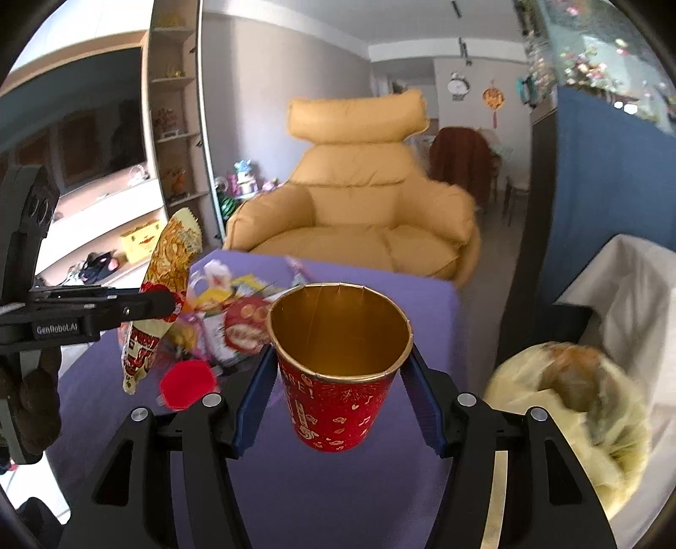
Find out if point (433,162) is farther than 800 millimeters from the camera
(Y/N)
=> Y
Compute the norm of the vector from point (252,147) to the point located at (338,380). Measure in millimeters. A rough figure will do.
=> 2683 millimeters
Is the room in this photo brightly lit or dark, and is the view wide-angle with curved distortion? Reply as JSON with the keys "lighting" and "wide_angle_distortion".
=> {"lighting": "bright", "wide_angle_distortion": true}
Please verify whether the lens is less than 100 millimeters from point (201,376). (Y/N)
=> N
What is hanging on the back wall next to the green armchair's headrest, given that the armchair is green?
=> The armchair is tan, not green; a clock hangs on the wall.
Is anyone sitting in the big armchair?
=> No, the armchair is empty.
